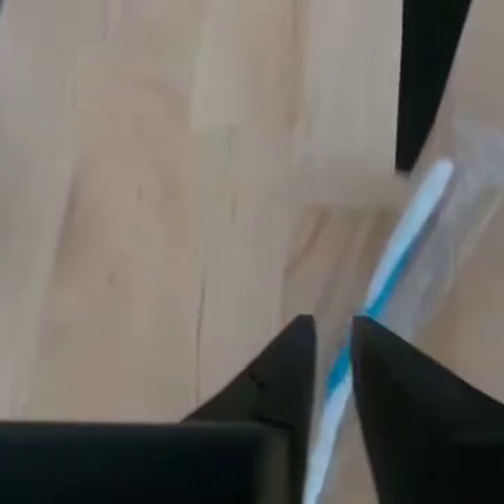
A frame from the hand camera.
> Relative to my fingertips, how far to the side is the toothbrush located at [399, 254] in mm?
Right by 26 millimetres.
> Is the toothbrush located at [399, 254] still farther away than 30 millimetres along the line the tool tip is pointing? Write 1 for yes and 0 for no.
1
